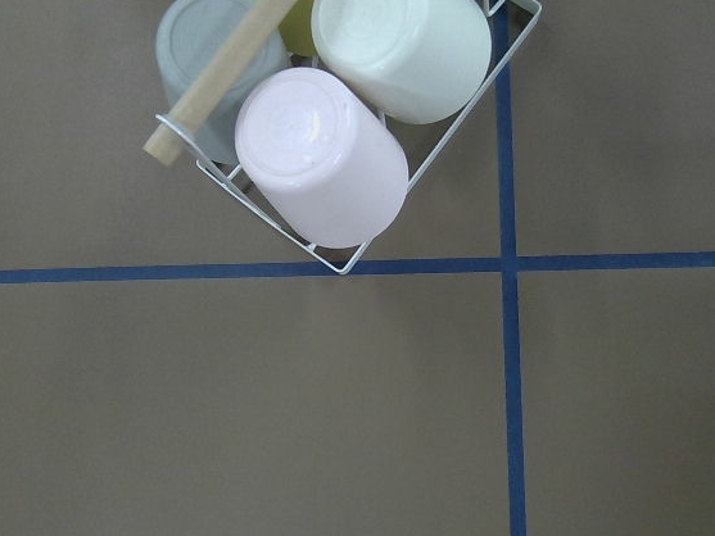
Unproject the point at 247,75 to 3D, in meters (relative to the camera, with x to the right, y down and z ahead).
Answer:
(-0.050, -0.087, 0.270)

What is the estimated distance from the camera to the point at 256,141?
260 mm

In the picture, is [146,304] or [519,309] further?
[146,304]

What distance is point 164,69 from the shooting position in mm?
269

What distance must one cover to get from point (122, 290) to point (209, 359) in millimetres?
83

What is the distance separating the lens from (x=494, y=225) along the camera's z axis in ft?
1.324

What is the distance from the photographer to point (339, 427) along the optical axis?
394mm

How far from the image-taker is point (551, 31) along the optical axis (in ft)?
1.376

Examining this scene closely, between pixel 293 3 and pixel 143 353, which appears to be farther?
pixel 143 353

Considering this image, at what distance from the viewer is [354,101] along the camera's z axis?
26.0 centimetres

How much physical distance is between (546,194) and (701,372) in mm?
148

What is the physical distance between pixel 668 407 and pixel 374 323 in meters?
0.191

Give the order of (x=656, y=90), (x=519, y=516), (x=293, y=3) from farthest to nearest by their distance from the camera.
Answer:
(x=656, y=90)
(x=519, y=516)
(x=293, y=3)

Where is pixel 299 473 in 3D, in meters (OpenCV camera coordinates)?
(-0.038, 0.137, 0.392)

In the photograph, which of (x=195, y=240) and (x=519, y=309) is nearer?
(x=519, y=309)

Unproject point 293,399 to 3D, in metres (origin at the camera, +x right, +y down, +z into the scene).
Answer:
(-0.043, 0.089, 0.400)

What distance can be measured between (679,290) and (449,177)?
16.3cm

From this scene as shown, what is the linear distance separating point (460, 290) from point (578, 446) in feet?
0.403

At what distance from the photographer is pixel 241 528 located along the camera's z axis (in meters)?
0.390

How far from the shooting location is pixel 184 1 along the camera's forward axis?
271 mm

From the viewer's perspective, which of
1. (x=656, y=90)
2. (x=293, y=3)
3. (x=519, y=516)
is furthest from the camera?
(x=656, y=90)

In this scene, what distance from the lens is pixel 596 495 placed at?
37.1cm

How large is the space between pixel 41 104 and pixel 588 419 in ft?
1.486
